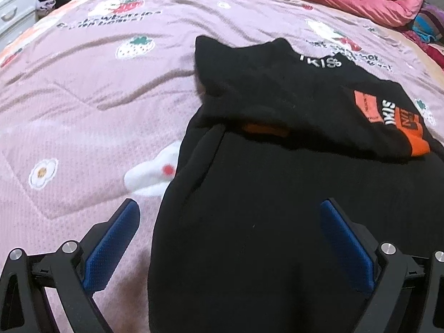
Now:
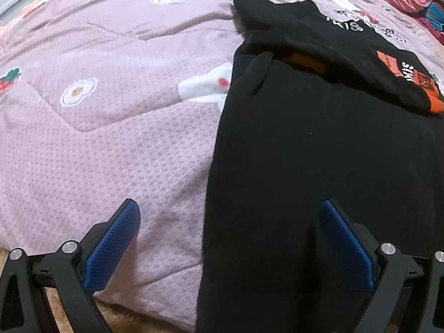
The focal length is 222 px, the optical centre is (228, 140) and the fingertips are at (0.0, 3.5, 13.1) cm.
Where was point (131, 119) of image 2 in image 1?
[86, 211]
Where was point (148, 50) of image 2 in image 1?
[104, 125]
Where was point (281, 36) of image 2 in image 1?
[235, 105]
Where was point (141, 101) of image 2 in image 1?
[93, 193]
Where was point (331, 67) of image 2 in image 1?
[293, 132]
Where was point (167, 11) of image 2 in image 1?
[128, 69]
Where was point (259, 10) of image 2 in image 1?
[219, 66]
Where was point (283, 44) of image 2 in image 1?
[236, 116]
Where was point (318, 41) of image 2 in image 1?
[282, 99]
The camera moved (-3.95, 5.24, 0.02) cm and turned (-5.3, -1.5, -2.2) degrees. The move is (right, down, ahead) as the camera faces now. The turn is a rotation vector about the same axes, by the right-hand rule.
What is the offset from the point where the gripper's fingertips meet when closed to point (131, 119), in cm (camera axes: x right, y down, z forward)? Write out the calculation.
Same point in image 1: (86, 211)
Lens distortion: too large to triangulate
Estimated depth ~ 14.7 cm
Right of the camera ~ -6.9 cm
Down from the camera ~ -1.5 cm
Offset = (right, down, depth) - fingertips = (-6.9, -1.5, 14.7) - (0.0, 3.5, 13.1) = (-6.9, -5.0, 1.6) cm
Would the fingertips close on that exact spot? no
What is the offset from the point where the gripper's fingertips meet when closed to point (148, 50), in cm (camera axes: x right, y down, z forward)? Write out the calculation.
Same point in image 1: (104, 125)
Lens distortion: too large to triangulate
Estimated depth ~ 20.0 cm
Right of the camera ~ -8.0 cm
Down from the camera ~ -9.2 cm
Offset = (right, down, depth) - fingertips = (-8.0, -9.2, 20.0) - (0.0, 3.5, 13.1) = (-8.0, -12.7, 6.9) cm
Would the fingertips close on that exact spot? no
